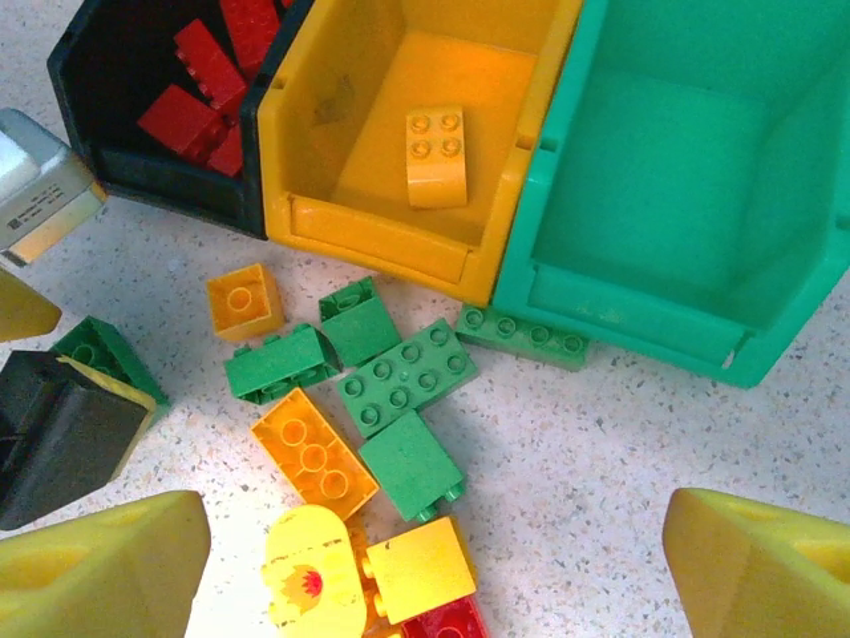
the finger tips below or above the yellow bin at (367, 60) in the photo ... below
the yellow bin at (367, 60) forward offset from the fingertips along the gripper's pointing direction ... 25.7 cm
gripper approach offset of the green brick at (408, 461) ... 11.1 cm
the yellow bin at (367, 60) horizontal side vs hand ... left
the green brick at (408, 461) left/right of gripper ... left
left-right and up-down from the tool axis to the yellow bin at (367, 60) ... 3.6 cm left, then 7.7 cm up
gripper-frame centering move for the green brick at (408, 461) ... 1.0 cm left, then 8.3 cm down
